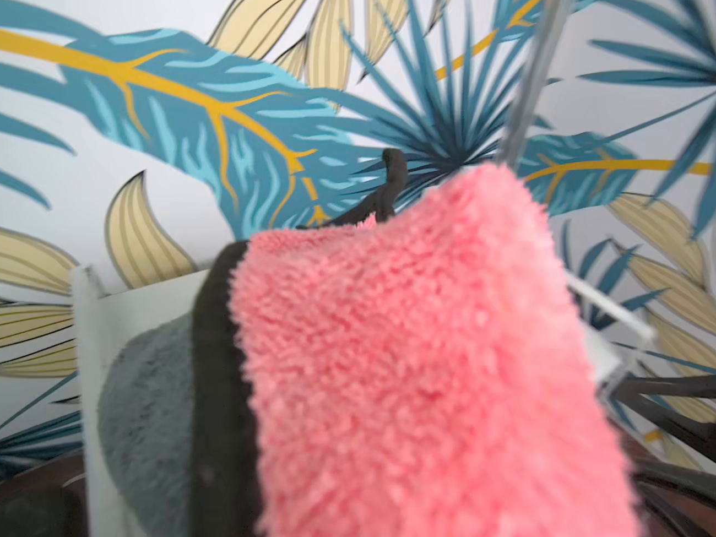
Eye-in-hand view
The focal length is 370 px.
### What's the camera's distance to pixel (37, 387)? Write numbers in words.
Forty-three centimetres.

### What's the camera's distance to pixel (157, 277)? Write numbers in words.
Forty-six centimetres.

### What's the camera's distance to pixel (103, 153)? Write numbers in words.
Thirty-seven centimetres.

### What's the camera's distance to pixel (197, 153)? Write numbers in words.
Forty-two centimetres.

